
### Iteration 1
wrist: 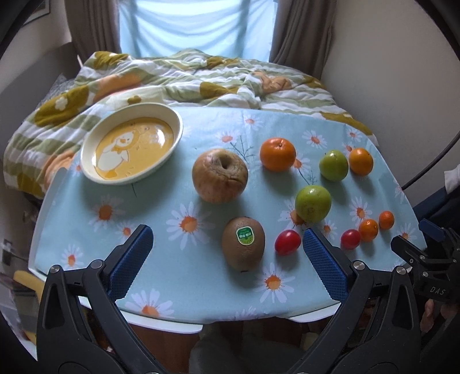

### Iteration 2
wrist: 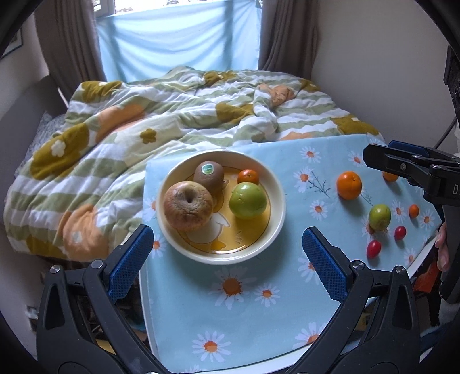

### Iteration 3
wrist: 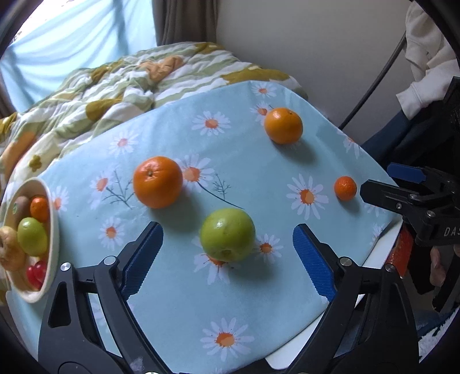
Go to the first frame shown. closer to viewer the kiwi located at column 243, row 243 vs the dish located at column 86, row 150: the kiwi
